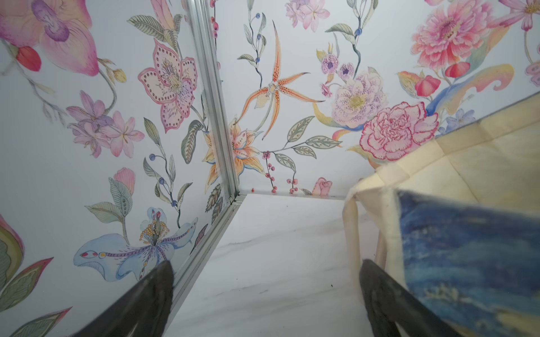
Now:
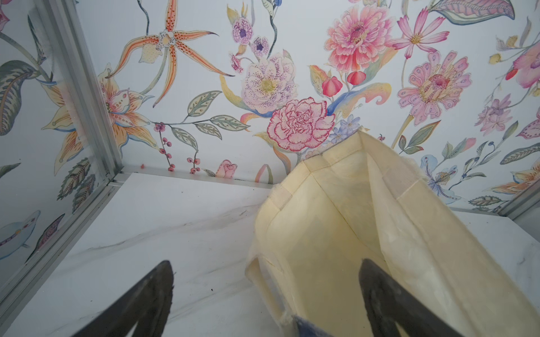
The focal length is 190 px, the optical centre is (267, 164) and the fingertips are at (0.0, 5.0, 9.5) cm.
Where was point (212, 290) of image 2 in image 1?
[332, 286]
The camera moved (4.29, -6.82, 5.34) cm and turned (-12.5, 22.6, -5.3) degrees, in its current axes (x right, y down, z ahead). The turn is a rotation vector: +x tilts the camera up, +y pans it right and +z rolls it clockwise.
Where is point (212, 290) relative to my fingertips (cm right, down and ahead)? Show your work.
In image 1: (332, 286)
Lens distortion: small
Corrected for the turn = (332, 286) rotated by (12.5, -22.6, 5.3) degrees = (244, 232)
Parallax in y = 232 − 290 = -58 px
Pixels from centre = 232 − 164 = 68 px
Depth = (focal length × move down − pixels from centre × move ahead) / parallax = (190 × (-6.82) − 68 × 5.34) / (-58) = (-1295.8 − 363.12) / (-58) = -1658.92 / (-58) = 28.6 cm
Right of the camera ≈ -8.3 cm
Down from the camera ≈ 17.9 cm
From the fingertips = (right, down, depth) − fingertips = (-8.3, 17.9, 28.6) − (0.0, 5.0, 9.5) = (-8.3, 12.9, 19.1) cm
Would the fingertips close on that exact spot? no
